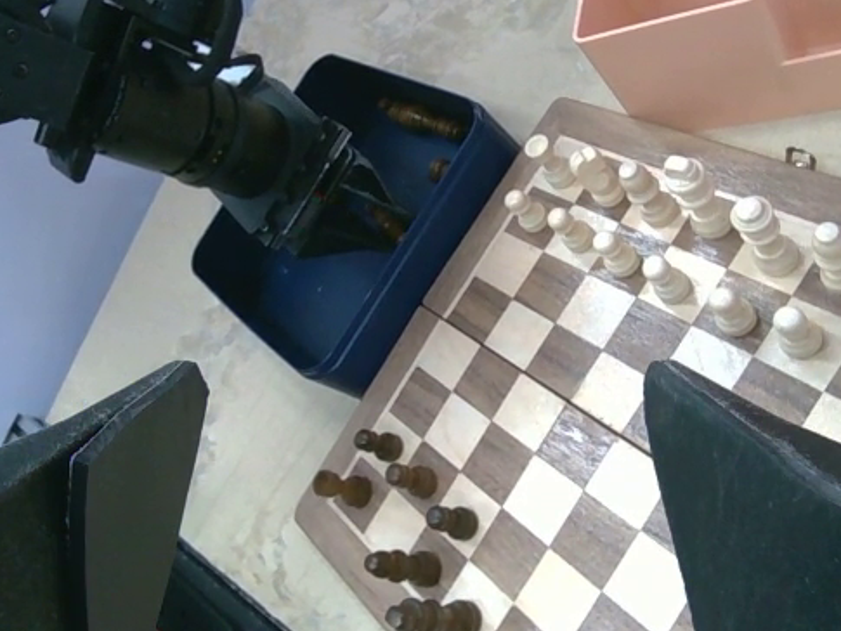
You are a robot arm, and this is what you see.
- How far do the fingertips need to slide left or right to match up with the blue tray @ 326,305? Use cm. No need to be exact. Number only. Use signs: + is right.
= -7
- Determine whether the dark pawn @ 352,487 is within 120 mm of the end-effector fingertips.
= No
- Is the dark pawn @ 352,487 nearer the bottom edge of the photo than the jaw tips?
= Yes
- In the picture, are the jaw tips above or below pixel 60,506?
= Above
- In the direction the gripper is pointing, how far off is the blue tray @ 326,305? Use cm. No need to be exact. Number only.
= 24
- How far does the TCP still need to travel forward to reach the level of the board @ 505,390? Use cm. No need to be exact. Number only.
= 12
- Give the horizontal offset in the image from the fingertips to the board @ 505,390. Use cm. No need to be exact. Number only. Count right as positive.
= 4
